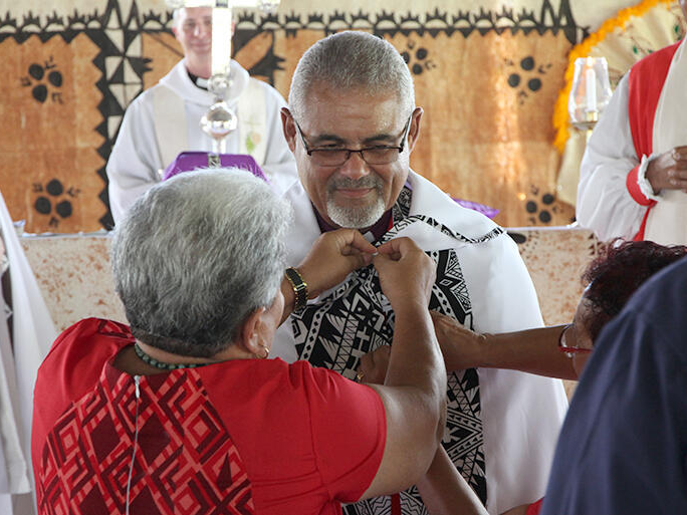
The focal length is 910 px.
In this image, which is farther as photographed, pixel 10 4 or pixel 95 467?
pixel 10 4

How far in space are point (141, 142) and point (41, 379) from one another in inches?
151

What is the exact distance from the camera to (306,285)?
6.37 feet

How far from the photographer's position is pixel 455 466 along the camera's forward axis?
6.78 feet

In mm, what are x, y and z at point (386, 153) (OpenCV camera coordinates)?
(97, -237, 2061)

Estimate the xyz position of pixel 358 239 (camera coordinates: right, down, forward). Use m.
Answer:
(0.03, -0.04, 2.03)

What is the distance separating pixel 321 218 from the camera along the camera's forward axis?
2255mm

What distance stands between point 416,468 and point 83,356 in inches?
25.4

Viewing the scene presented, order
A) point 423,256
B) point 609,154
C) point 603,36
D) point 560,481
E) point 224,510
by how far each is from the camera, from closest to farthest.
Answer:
point 560,481
point 224,510
point 423,256
point 609,154
point 603,36

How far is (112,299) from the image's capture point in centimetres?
374

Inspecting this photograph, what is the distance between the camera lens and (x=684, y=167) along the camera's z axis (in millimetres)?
3371

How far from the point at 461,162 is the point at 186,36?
295cm

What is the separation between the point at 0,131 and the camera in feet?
24.0

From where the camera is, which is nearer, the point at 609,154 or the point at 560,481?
the point at 560,481

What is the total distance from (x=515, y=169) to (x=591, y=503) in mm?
6744

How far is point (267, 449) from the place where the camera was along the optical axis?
58.2 inches

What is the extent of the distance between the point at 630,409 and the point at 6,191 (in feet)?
23.7

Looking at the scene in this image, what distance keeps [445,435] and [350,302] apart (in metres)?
0.38

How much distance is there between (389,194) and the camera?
6.90 feet

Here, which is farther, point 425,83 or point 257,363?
point 425,83

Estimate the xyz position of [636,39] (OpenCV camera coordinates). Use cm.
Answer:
(231, -172, 714)

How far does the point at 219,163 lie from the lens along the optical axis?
3684 mm

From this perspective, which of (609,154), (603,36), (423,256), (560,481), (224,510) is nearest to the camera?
(560,481)
